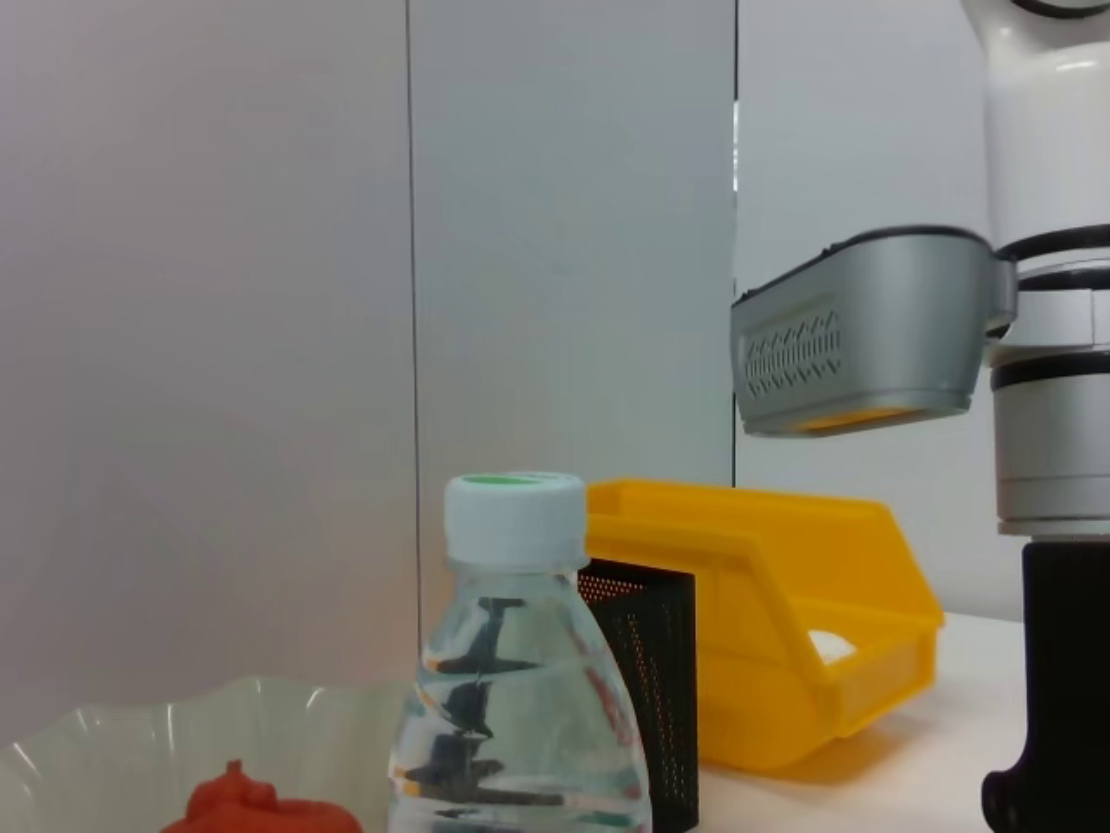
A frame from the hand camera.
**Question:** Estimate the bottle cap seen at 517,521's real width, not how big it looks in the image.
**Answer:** The width of the bottle cap seen at 517,521 is 3.0 centimetres.

